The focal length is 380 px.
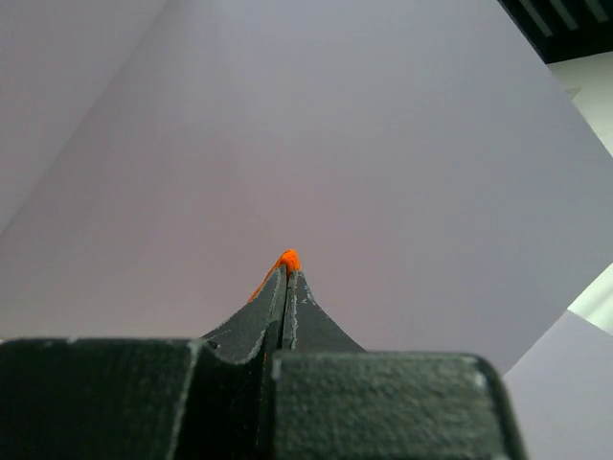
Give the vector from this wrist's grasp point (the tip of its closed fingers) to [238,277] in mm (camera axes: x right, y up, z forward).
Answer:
(-142, -81, 679)

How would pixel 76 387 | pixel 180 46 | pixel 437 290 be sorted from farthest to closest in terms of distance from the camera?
pixel 437 290 → pixel 180 46 → pixel 76 387

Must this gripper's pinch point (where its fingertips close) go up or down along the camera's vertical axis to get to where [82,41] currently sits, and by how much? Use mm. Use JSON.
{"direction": "up", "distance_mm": 299}

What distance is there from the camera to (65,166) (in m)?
0.721

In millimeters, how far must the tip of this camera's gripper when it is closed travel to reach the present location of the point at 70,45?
579

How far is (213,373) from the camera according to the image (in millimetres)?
43

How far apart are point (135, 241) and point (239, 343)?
778mm

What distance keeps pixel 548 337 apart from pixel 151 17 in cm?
121.4

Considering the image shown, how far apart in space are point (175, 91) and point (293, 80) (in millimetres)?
227

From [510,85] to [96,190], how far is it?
85.9cm

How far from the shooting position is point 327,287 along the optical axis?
33.81 inches

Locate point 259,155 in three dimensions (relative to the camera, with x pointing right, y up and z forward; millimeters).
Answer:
(-94, 156, 764)

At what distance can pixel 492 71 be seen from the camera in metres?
0.746

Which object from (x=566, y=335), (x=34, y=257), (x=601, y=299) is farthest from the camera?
(x=601, y=299)

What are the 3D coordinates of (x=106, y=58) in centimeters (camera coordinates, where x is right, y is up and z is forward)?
(-34.1, 29.8, 63.7)

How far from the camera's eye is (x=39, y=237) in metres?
0.749

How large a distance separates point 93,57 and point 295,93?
1.158ft

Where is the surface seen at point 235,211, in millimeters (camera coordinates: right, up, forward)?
(-147, 44, 788)

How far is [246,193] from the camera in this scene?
781 mm

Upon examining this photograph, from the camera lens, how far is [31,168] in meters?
0.664

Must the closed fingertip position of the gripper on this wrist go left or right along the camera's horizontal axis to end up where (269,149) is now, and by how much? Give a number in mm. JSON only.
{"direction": "left", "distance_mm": 66}

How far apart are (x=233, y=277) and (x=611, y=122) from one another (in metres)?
2.352

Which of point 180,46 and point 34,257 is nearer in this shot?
point 180,46

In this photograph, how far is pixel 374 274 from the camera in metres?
0.862

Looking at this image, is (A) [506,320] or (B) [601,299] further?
(B) [601,299]

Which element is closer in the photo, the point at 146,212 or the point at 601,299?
the point at 146,212

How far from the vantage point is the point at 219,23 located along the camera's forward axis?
69.3 centimetres
